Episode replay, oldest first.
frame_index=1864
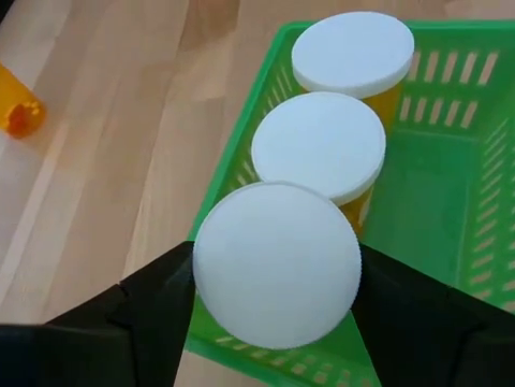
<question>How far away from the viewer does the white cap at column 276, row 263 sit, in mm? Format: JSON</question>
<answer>{"result_mm": 91}</answer>
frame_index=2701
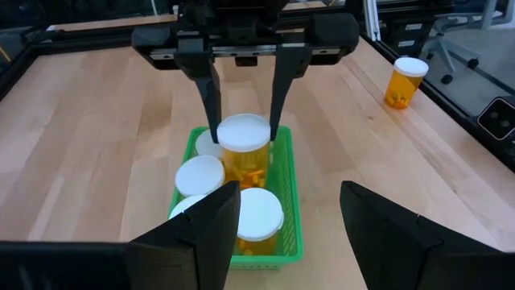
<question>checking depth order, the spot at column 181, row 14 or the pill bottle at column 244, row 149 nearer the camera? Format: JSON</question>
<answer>{"result": "pill bottle at column 244, row 149"}</answer>
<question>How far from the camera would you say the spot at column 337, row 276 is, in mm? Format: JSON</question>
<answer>{"result_mm": 240}</answer>
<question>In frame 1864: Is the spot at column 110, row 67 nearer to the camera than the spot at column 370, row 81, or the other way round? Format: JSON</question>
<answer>{"result": "spot at column 370, row 81"}</answer>
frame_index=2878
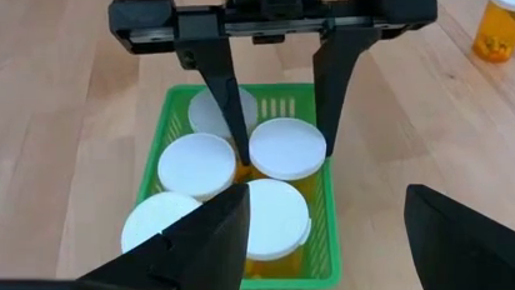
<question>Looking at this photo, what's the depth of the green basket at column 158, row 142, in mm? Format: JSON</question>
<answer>{"result_mm": 266}</answer>
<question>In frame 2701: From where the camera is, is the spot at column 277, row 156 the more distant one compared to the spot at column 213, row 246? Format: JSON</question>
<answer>{"result": true}</answer>
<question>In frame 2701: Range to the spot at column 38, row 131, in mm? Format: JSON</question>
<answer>{"result_mm": 386}</answer>
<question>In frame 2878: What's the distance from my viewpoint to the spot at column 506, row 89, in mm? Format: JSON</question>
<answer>{"result_mm": 368}</answer>
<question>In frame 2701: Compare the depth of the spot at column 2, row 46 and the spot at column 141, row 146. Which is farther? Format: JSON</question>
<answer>{"result": "spot at column 2, row 46"}</answer>
